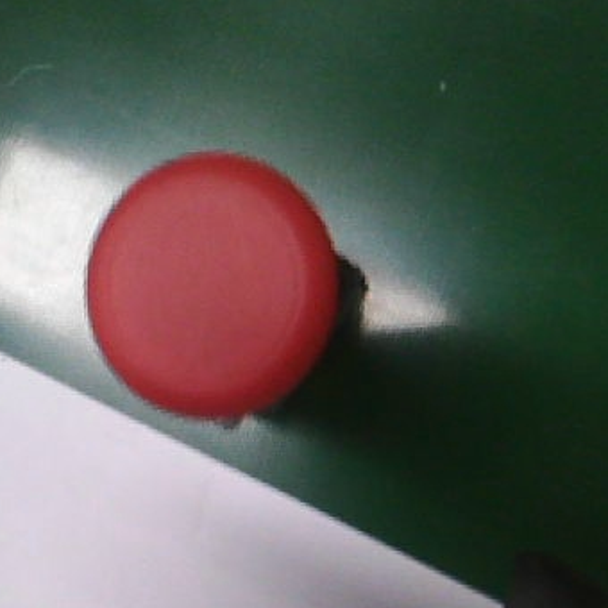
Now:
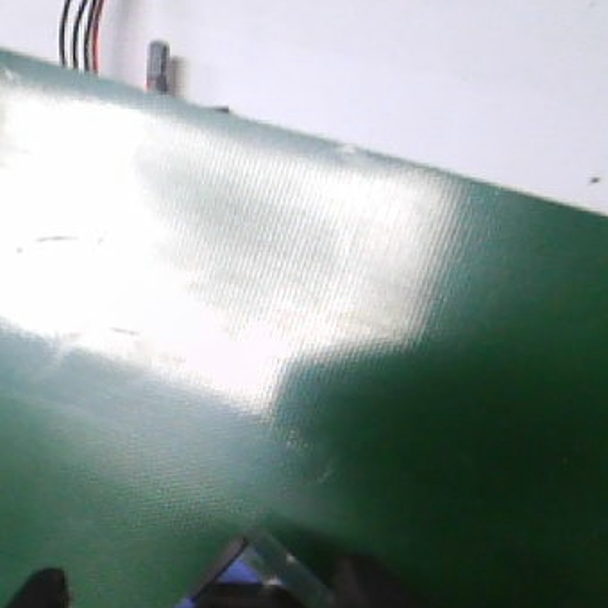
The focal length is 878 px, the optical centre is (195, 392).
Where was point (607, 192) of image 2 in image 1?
out of view
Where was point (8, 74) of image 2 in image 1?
out of view
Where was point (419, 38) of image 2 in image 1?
out of view
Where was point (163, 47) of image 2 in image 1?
out of view
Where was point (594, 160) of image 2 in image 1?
out of view
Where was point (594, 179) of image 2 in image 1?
out of view
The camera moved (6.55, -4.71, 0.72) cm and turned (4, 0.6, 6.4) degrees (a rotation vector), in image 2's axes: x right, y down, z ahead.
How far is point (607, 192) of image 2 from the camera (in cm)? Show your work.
Match in image 1: out of view, so can't triangulate
Estimated depth ≈ 23.3 cm
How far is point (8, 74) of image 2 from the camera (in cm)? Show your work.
Match in image 1: out of view, so can't triangulate
Estimated depth ≈ 19.0 cm
